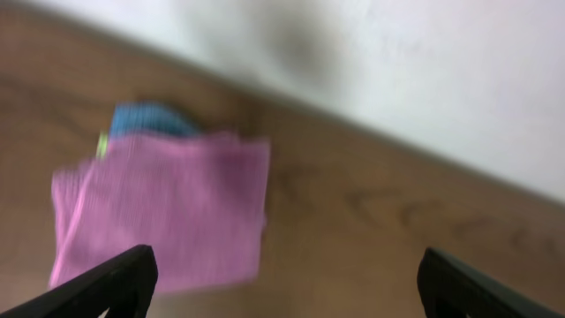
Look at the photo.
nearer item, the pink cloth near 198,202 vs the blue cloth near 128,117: pink cloth
